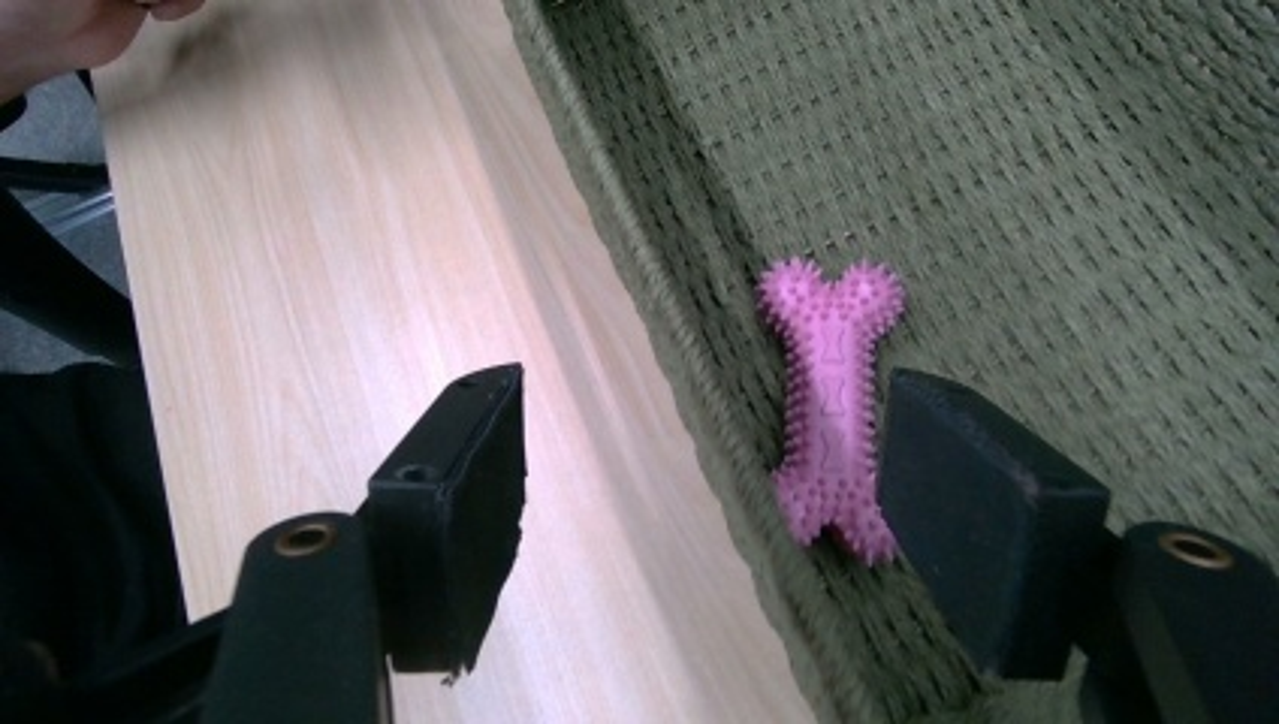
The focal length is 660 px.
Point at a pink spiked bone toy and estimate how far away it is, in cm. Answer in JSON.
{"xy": [828, 318], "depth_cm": 25.6}
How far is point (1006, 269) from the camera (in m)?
0.280
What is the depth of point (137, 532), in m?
0.372
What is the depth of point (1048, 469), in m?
0.071
